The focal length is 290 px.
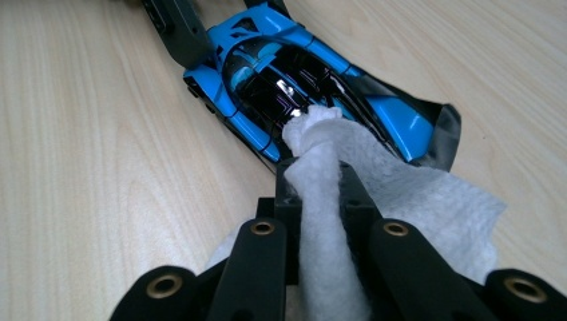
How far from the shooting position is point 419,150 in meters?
0.11

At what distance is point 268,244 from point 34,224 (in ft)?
0.44

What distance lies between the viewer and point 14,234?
0.13m

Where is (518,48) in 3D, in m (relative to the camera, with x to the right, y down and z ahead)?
(0.171, -0.081, 0.210)

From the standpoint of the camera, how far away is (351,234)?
0.249ft

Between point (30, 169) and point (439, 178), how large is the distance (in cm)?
19.2

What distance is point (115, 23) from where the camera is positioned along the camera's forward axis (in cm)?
21.4

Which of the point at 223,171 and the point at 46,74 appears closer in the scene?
the point at 223,171

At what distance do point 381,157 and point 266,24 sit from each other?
99mm

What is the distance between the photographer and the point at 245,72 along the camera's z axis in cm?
14.9

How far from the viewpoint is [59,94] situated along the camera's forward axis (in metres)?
0.18

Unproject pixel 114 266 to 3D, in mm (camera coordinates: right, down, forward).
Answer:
(-73, 46, 126)

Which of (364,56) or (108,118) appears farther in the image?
(364,56)

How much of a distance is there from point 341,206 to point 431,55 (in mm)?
176

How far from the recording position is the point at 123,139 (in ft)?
0.53

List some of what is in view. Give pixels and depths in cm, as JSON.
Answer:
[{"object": "white wipe", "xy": [328, 201], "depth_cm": 8.2}]

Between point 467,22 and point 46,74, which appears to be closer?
point 46,74

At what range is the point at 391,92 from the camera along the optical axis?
124mm
